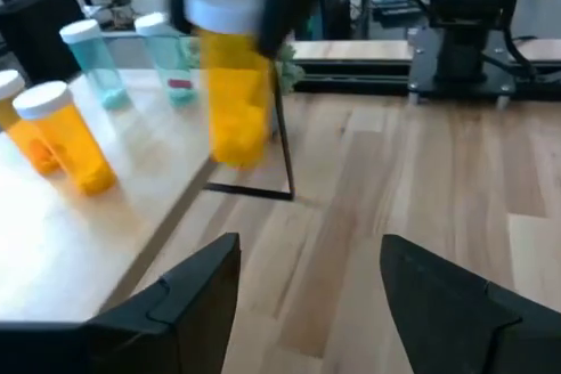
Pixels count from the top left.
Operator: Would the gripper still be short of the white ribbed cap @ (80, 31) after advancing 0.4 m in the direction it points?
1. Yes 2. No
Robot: 2
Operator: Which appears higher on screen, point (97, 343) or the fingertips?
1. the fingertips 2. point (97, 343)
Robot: 1
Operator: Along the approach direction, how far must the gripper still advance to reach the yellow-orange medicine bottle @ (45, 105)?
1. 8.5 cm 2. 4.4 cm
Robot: 1
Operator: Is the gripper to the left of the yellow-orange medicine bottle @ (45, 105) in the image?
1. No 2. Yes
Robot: 1
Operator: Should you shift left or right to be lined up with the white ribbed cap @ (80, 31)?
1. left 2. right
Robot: 1
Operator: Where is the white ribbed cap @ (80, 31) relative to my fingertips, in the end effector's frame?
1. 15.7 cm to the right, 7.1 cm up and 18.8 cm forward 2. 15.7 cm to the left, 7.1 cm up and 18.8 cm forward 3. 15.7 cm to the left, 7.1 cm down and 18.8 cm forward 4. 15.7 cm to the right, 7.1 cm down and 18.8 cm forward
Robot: 2
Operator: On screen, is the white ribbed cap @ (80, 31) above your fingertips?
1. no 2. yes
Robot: 2
